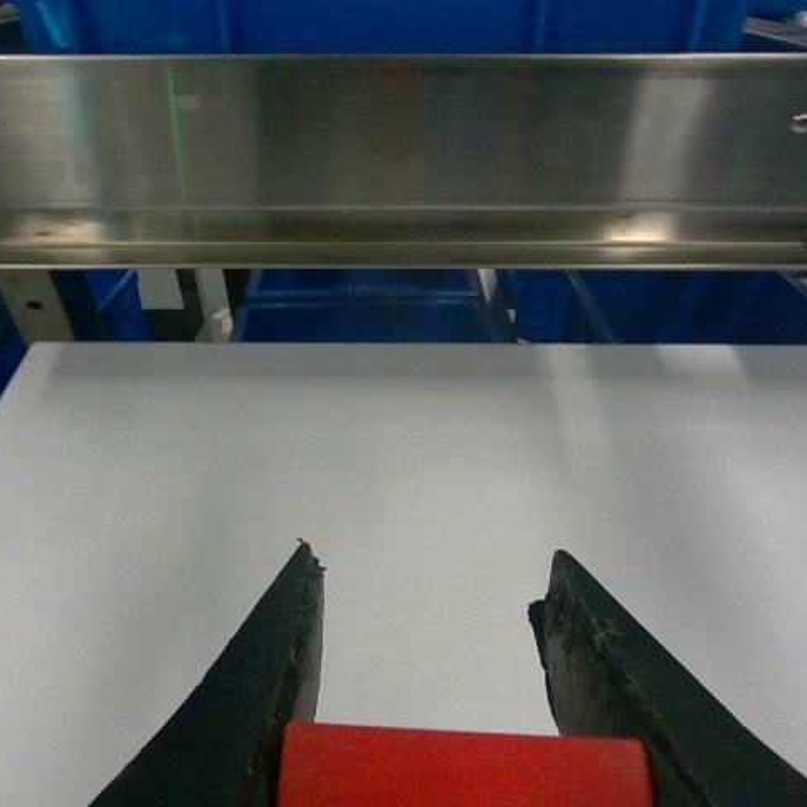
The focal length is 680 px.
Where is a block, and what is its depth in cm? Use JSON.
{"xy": [466, 767], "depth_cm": 6.2}
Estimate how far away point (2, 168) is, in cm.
30.9
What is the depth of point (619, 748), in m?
0.070
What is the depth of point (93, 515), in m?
0.342
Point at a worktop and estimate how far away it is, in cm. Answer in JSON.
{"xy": [374, 471], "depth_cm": 36.0}
